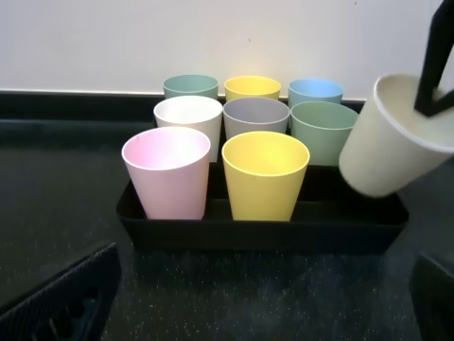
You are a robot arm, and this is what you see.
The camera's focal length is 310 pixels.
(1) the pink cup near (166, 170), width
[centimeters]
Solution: roughly 6.7 cm
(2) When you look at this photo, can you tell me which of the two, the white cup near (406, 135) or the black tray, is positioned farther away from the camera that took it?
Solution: the black tray
